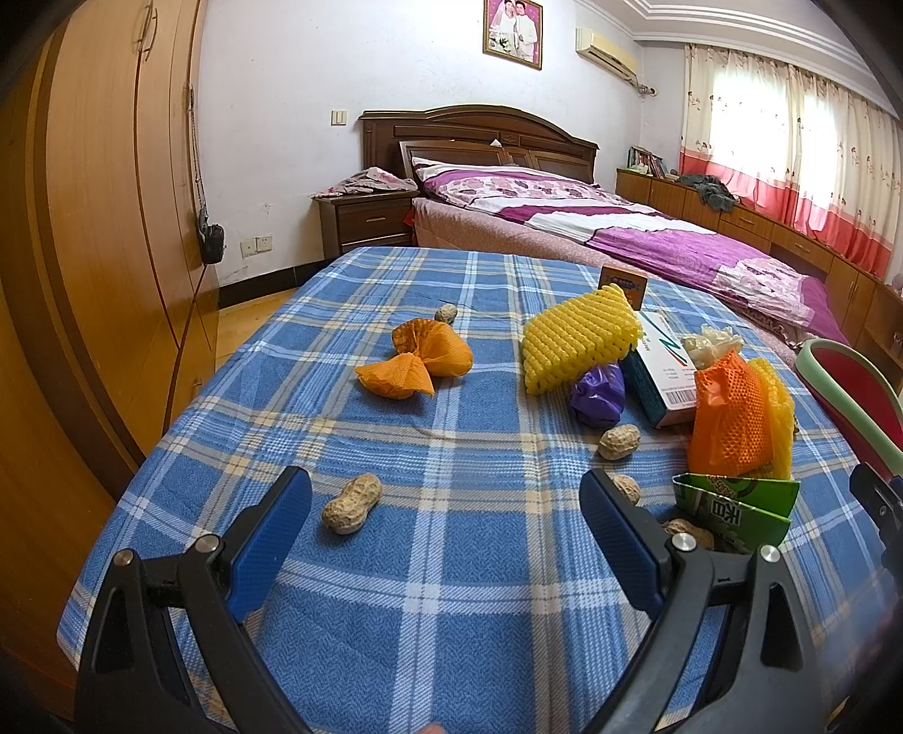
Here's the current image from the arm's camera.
If this photo were turned upside down, would the orange wrapper at pixel (418, 362) show up to the left or right of the purple wrapper at pixel (599, 396)?
right
Suppose the left side of the image were blacked out. Would the part of the white-green box at pixel (661, 384) be hidden?
no
If someone named the wrong side of the purple wrapper at pixel (599, 396) for the orange wrapper at pixel (418, 362) from the camera's view, which side would a correction say: left or right?
left
